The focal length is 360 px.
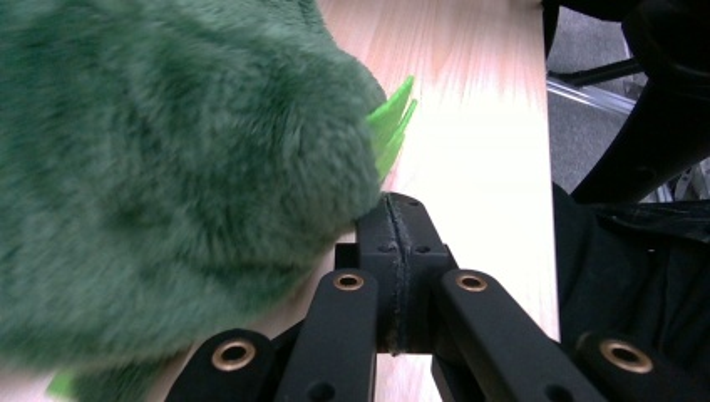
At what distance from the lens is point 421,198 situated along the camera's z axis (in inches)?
6.36

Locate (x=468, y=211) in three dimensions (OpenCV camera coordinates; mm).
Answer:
(51, 5, 163)

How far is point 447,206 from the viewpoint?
0.162 meters

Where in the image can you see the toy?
(166, 183)

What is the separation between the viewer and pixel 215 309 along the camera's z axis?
0.097 metres

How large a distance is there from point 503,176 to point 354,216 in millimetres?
110

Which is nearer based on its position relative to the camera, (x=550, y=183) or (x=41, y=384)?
(x=41, y=384)

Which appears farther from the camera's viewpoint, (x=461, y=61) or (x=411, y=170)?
(x=461, y=61)

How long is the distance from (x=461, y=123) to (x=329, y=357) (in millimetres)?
160

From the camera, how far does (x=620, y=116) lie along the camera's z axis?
1252 millimetres

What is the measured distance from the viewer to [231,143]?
0.103m

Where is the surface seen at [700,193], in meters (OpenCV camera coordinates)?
(0.943, -0.021, 0.985)

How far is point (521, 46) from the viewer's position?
227 mm

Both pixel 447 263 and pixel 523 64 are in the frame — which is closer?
pixel 447 263

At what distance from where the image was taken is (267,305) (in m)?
0.108

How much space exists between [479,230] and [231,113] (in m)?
0.113

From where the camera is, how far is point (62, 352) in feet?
0.281

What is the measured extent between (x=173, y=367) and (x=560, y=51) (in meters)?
1.564
